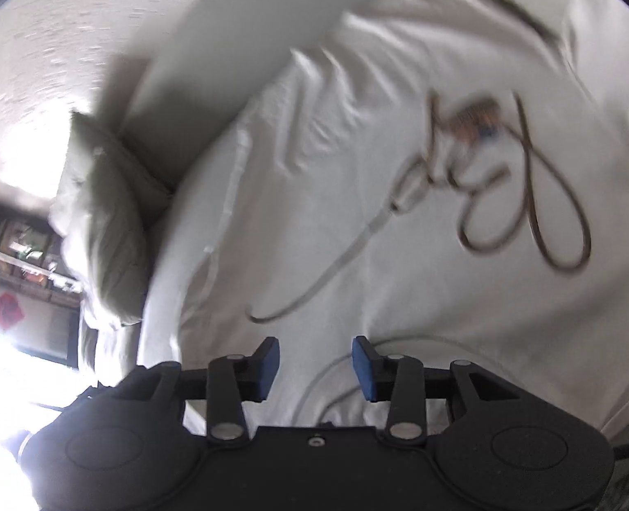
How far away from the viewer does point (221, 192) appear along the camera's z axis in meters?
0.517

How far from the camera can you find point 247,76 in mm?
500

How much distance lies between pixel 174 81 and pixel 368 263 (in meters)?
0.596

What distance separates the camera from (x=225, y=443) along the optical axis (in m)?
0.050

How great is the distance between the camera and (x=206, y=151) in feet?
2.178

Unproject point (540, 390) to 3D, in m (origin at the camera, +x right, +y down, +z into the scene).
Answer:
(0.115, 0.066, 0.110)

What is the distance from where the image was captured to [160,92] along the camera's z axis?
21.73 inches

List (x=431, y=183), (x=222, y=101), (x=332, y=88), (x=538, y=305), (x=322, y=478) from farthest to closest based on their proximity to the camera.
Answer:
(x=222, y=101) → (x=332, y=88) → (x=431, y=183) → (x=538, y=305) → (x=322, y=478)

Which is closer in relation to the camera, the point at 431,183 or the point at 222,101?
the point at 431,183

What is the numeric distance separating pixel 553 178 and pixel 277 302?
0.873 feet

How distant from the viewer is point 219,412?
6.1cm

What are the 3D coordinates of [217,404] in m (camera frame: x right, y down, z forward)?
(-0.024, 0.036, 0.064)

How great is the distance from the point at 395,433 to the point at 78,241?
900 mm

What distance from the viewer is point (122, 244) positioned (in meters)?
0.693

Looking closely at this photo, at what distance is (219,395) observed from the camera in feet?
0.227

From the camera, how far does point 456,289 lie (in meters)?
0.173

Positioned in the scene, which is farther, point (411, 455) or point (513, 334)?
point (513, 334)

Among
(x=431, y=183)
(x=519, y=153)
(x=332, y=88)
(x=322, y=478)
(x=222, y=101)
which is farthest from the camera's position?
(x=222, y=101)

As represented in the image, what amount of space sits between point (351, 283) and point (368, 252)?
0.029 metres

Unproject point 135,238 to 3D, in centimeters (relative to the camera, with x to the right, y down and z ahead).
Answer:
(-49.3, -5.3, 73.1)

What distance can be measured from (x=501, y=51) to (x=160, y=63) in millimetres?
634

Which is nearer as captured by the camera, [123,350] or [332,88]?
[332,88]

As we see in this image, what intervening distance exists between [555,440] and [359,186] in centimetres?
25.8
